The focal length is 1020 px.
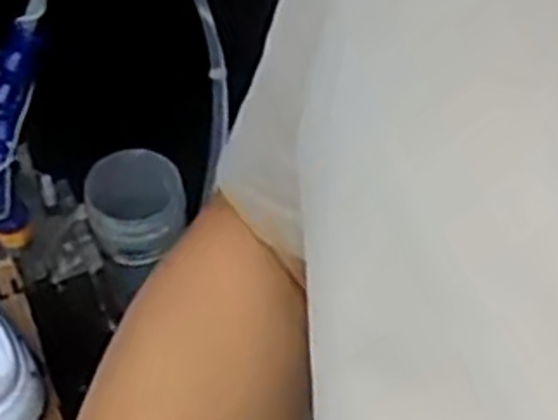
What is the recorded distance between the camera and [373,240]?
28.3cm

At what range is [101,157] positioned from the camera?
755mm

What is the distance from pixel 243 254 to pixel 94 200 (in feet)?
1.307

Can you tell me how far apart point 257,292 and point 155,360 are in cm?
4.7

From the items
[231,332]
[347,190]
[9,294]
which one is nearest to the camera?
[347,190]

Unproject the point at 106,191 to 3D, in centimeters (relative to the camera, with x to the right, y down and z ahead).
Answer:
(-13.1, -1.4, 77.9)

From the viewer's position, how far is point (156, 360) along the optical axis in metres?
0.380

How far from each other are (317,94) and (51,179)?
0.466m

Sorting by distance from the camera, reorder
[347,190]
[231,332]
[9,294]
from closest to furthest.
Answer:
[347,190] → [231,332] → [9,294]

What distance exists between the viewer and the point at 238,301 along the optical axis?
0.390 metres

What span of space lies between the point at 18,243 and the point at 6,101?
0.106 metres

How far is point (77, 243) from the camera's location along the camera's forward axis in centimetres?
73.0

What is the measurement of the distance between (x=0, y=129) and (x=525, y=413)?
0.444 metres

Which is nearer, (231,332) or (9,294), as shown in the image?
(231,332)

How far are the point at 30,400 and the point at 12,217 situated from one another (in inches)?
5.39

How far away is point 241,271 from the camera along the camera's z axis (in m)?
0.397

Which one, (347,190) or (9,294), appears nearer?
(347,190)

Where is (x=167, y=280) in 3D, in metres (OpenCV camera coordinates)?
(-0.045, 0.029, 0.414)

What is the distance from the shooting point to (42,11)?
0.591 metres

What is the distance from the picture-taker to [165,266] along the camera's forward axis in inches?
16.59

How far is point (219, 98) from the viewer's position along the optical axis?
1.979 ft

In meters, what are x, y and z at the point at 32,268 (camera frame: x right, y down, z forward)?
(-0.172, 0.041, 0.713)
